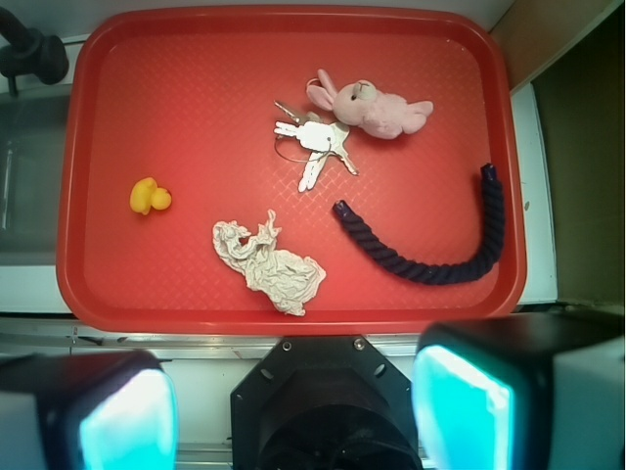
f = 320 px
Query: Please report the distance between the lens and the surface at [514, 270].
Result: 287 millimetres
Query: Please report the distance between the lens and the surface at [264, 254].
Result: 266 millimetres
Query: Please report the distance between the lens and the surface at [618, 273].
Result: 255 millimetres
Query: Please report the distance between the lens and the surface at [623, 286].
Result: 250 millimetres
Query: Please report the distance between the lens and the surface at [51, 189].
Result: 299 millimetres
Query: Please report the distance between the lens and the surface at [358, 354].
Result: 262 millimetres
